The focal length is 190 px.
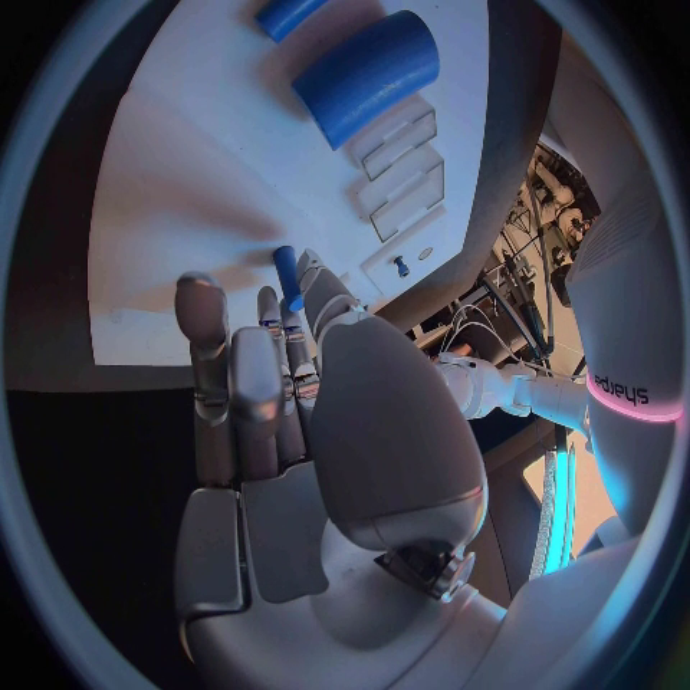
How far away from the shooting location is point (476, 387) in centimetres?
33.2

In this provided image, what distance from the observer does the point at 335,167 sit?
106mm

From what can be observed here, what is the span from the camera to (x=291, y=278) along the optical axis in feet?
0.409

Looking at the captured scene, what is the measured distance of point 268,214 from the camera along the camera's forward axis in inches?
4.47

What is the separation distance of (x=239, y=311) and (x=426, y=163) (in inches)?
7.75

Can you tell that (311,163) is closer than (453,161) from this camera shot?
Yes

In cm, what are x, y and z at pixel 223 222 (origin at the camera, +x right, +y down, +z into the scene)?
(-7.4, -6.2, 9.9)

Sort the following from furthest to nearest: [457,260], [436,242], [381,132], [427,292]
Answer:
[427,292] → [457,260] → [436,242] → [381,132]

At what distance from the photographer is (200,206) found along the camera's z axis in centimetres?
8.2

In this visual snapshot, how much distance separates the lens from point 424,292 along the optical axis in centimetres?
42.9

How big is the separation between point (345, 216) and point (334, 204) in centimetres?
1.7

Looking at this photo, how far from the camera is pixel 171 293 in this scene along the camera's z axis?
0.115 metres

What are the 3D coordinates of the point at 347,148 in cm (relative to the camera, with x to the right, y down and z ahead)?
(0.4, -9.8, 9.7)

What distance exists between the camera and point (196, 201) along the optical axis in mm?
79

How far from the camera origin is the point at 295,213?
12.3 centimetres

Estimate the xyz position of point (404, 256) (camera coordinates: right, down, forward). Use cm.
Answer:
(8.2, -9.0, 22.8)

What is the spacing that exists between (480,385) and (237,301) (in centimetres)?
43.7

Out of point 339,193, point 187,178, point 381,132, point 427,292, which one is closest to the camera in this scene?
point 187,178

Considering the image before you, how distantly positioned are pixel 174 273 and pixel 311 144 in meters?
0.115

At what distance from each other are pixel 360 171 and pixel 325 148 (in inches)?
1.29

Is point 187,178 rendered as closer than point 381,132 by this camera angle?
Yes

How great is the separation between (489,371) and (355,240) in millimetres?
392

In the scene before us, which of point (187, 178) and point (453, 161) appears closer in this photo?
point (187, 178)
